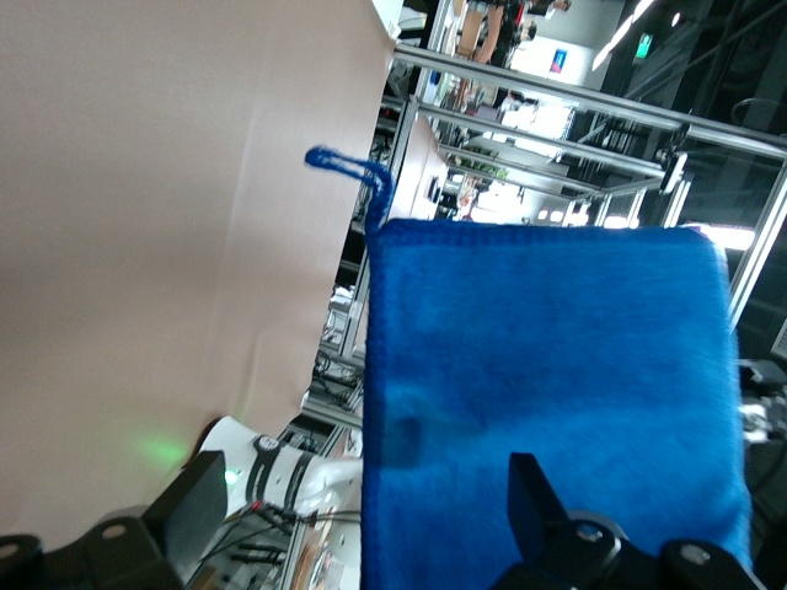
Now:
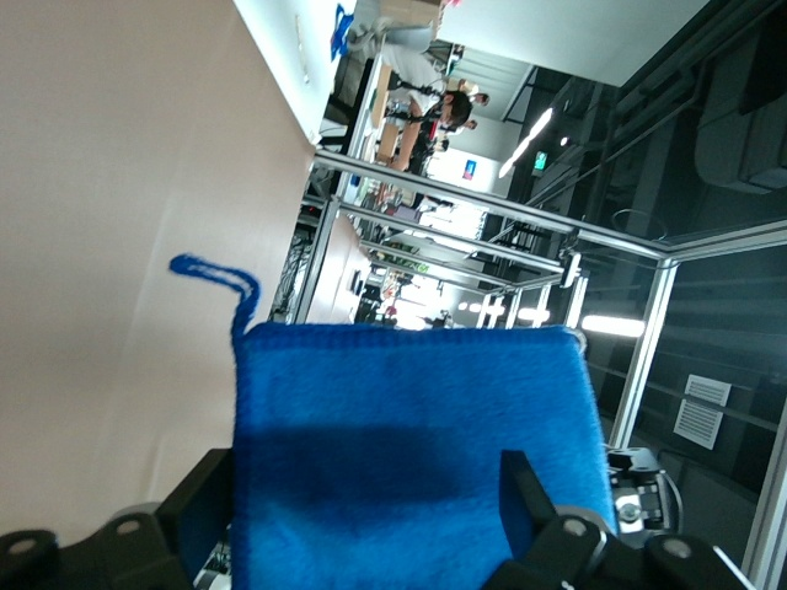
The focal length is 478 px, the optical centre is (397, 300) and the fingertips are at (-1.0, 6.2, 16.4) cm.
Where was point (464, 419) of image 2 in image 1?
[594, 320]
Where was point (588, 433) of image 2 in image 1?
[720, 339]
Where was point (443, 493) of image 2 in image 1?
[570, 391]
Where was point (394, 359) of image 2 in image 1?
[524, 257]
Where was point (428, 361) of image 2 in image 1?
[560, 260]
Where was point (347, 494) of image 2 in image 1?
[475, 389]
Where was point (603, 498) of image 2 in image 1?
[731, 405]
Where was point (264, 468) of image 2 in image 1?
[398, 362]
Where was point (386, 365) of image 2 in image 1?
[516, 263]
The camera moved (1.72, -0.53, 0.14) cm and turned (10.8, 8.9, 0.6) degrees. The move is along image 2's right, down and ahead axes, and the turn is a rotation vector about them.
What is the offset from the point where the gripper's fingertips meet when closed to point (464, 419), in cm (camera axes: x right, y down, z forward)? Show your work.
In image 1: (594, 320)
Lens distortion: small
Without the rotation = (594, 320) rotated by (-10.8, -8.9, -0.6) degrees = (516, 407)
Disparity in x = 516 - 464 = 52 px
Pixels from centre = 516 - 397 = 119 px
Depth = (focal length * move right - pixels from centre * move ahead) / disparity = (478 * 1.72 - 119 * 0.14) / 52 = (822.16 - 16.66) / 52 = 805.5 / 52 = 15.5 cm
Right of the camera = (x - centre x) * depth / focal length = (464 - 397) * 15.5 / 478 = 2.2 cm
Down from the camera = (y - centre y) * depth / focal length = (419 - 300) * 15.5 / 478 = 3.9 cm
Offset = (right, down, depth) - fingertips = (2.2, 3.9, 15.5) - (-1.0, 6.2, 16.4) = (3.2, -2.3, -0.9) cm
Would closing now pinch that exact spot? no
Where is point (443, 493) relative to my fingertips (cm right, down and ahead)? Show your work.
In image 1: (570, 391)
Lens distortion: small
Without the rotation = (570, 391) rotated by (-10.8, -8.9, -0.6) degrees = (498, 481)
Disparity in x = 498 - 443 = 55 px
Pixels from centre = 498 - 397 = 101 px
Depth = (focal length * move right - pixels from centre * move ahead) / disparity = (478 * 1.72 - 101 * 0.14) / 55 = (822.16 - 14.14) / 55 = 808.02 / 55 = 14.7 cm
Right of the camera = (x - centre x) * depth / focal length = (443 - 397) * 14.7 / 478 = 1.4 cm
Down from the camera = (y - centre y) * depth / focal length = (493 - 300) * 14.7 / 478 = 5.9 cm
Offset = (right, down, depth) - fingertips = (1.4, 5.9, 14.7) - (-1.0, 6.2, 16.4) = (2.4, -0.3, -1.7) cm
Would closing now pinch that exact spot? maybe
